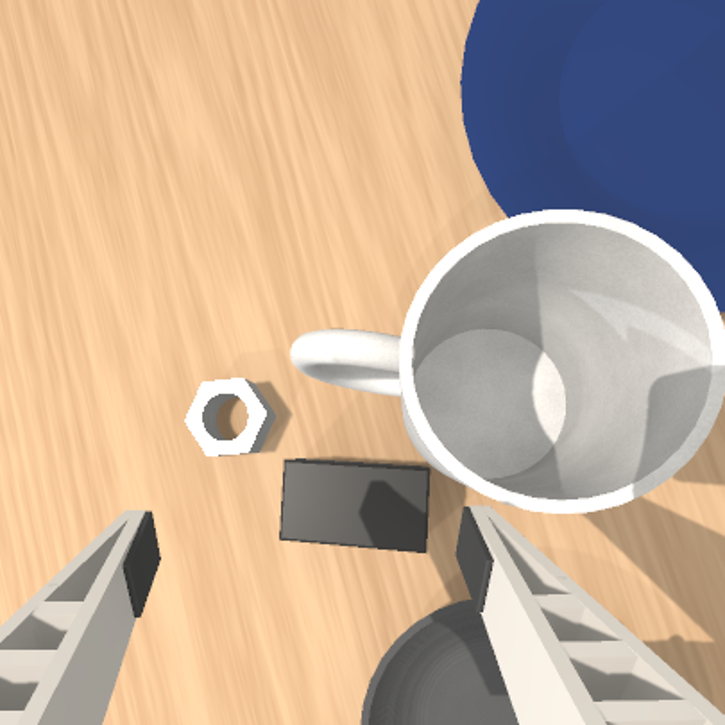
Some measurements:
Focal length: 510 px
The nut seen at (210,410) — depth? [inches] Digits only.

8.8

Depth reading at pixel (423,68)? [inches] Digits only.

10.0

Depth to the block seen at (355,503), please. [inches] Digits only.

7.3

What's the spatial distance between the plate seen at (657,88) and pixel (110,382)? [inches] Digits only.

10.6

